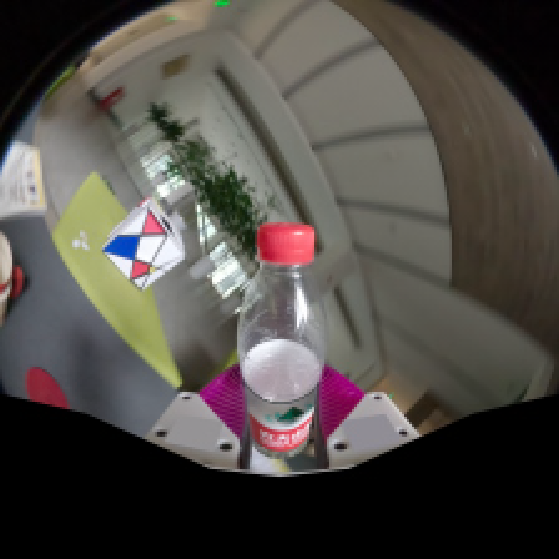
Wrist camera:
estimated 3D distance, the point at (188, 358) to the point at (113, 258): 4.3 feet
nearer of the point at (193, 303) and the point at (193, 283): the point at (193, 303)
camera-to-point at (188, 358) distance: 5.3 feet
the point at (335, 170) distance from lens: 11.5 feet
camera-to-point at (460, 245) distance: 6.5 feet
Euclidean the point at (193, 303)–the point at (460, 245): 11.6 feet
